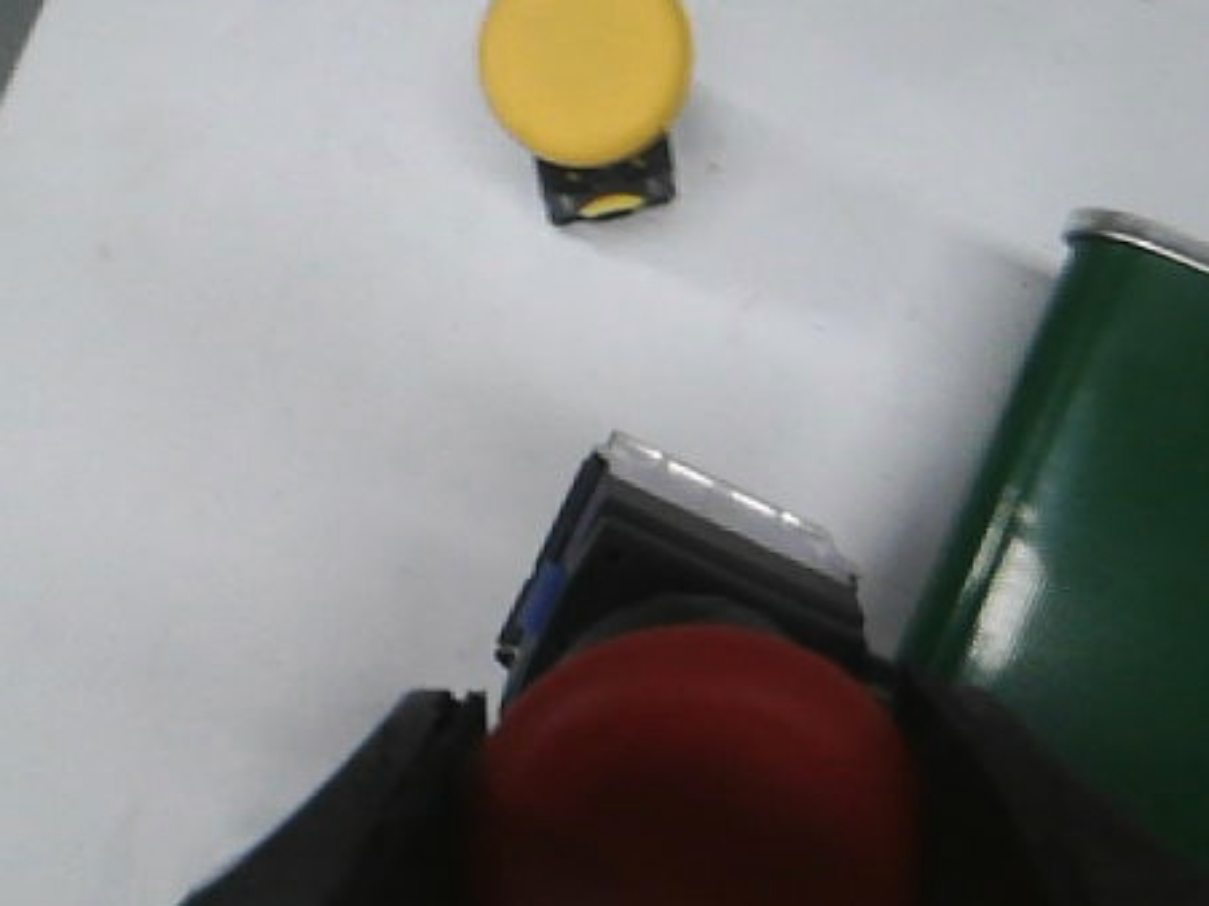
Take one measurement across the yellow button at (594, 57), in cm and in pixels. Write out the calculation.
True span ≈ 3.7 cm
Endpoints: (481, 57), (690, 57)
Span in the image = 690 - 481 = 209 px
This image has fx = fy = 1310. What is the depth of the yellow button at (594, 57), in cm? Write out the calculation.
Depth = focal length · true span / span in the image = 1310 · 3.7 / 209 = 23.2 cm
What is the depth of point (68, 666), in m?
0.31
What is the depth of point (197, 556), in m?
0.31
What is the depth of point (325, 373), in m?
0.31
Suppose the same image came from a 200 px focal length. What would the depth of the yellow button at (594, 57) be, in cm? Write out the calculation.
Depth = focal length · true span / span in the image = 200 · 3.7 / 209 = 3.5 cm
